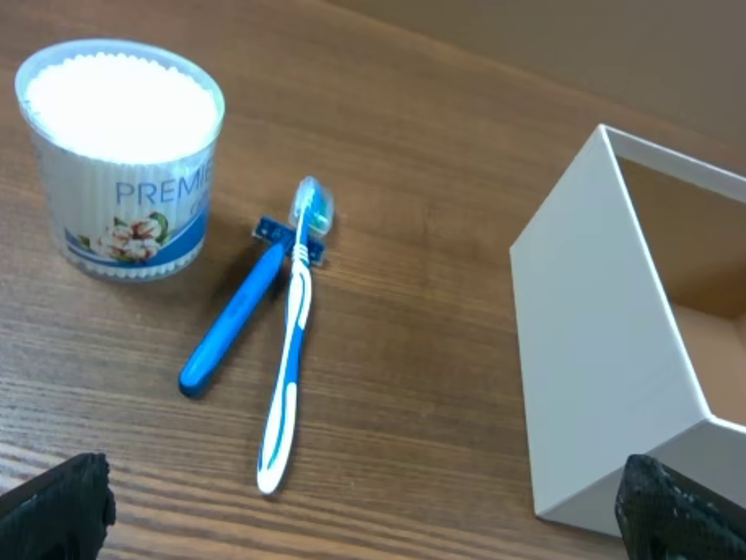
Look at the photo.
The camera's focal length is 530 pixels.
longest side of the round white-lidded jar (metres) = 0.109
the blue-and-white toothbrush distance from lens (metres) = 0.247
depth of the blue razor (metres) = 0.249
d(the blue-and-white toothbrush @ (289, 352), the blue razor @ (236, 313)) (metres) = 0.031
